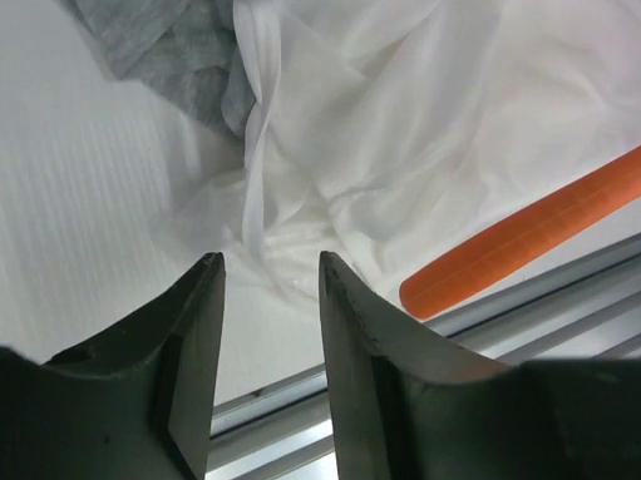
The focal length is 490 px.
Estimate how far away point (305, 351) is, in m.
0.242
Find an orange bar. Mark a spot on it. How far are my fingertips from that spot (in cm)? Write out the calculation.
Where the fingertips would meet: at (270, 264), depth ≈ 14.9 cm
Orange bar: at (552, 219), depth ≈ 14.0 cm
Forward = object depth - fingertip depth = 14.0 - 14.9 = -0.9 cm
Right of the fingertips ≈ 8.1 cm
Down from the fingertips ≈ -1.4 cm
Distance = √(forward² + right² + down²) = √((-0.9)² + 8.1² + (-1.4)²) = 8.3 cm
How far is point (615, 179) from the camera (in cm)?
13.4
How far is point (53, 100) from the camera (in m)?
0.191
